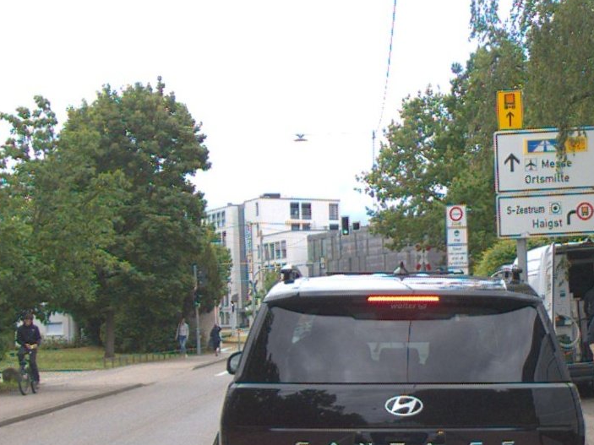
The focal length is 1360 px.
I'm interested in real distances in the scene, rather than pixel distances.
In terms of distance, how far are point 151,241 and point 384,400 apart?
53904 mm

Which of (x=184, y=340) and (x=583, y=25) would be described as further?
(x=184, y=340)

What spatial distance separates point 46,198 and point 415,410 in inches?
1206

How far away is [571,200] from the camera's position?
74.4ft

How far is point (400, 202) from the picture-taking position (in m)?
63.5

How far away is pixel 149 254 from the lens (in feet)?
195

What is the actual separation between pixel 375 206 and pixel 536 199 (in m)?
42.2

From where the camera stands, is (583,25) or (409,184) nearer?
(583,25)

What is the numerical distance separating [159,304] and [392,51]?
3746cm

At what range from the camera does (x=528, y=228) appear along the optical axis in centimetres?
2280

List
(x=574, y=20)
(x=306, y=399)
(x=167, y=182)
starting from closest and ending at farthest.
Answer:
(x=306, y=399) < (x=574, y=20) < (x=167, y=182)

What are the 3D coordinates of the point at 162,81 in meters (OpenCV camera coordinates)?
(-5.97, -5.99, 62.18)

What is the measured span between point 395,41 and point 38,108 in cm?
1337

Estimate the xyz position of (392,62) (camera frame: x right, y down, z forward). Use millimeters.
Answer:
(1846, -2942, 26454)

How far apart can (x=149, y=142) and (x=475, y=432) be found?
57.1 metres

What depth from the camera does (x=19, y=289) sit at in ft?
117

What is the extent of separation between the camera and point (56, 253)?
35889mm

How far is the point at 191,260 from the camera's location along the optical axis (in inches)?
2827

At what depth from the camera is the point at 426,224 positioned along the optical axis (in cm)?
6155

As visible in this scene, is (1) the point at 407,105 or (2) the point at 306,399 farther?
(1) the point at 407,105

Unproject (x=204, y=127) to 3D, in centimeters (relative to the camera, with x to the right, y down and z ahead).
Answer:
(-404, -401, 6106)

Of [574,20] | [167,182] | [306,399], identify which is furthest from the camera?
[167,182]

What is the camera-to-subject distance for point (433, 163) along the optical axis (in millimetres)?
63867
